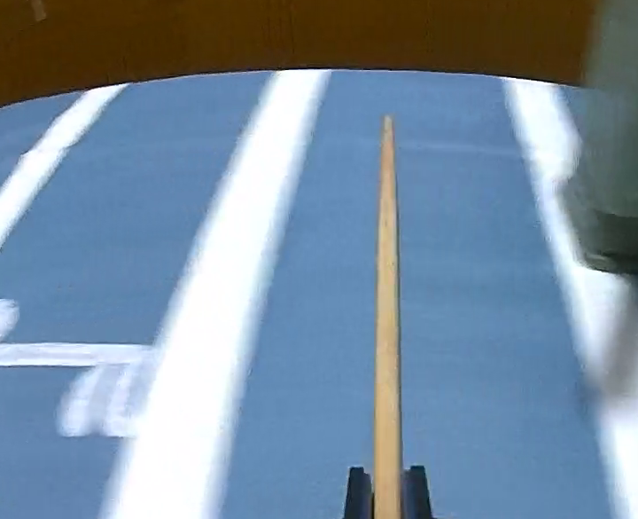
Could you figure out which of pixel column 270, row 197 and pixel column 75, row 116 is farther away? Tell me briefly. Farther: pixel column 75, row 116
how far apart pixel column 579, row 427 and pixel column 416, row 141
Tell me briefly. 0.156 meters
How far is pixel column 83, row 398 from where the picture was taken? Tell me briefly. The depth is 0.153 meters.
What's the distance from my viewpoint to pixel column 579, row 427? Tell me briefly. Maybe 0.132 meters.
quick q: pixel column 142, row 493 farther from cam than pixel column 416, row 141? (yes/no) No.
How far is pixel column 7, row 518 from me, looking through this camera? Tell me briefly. It's roughly 0.124 meters from the lens.
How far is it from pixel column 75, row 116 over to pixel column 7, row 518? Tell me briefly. roughly 0.253 meters
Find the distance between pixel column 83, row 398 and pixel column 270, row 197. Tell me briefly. 0.109 meters or so.
